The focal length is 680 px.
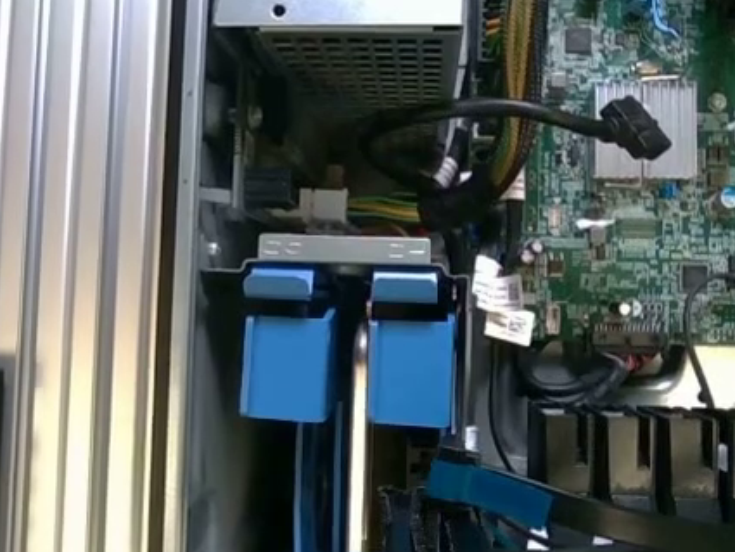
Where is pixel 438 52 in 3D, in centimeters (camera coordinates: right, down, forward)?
(1.9, -6.0, 18.0)

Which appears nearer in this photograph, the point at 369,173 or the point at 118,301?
the point at 369,173

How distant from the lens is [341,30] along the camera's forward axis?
16.8 cm

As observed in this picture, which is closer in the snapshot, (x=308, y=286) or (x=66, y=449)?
(x=308, y=286)

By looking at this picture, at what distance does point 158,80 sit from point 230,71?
18.4cm

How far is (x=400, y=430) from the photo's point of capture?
0.176m

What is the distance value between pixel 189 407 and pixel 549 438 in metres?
0.125

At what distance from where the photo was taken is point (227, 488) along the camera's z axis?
0.672 feet

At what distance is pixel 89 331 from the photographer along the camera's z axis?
0.346 m

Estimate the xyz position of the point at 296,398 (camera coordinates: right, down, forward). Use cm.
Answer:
(-1.8, 3.1, 17.4)

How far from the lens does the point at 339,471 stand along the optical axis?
0.186 m

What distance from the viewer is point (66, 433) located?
34.5 centimetres

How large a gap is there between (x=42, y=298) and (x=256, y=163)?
20.6cm

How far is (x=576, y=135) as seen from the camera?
306 mm

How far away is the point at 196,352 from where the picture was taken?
17.1 cm

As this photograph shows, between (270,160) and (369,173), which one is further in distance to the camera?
(369,173)

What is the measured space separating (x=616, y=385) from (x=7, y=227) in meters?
0.308

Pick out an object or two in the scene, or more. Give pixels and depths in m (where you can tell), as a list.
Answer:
- disk (410, 355): 0.173 m
- blue flat cable (488, 488)
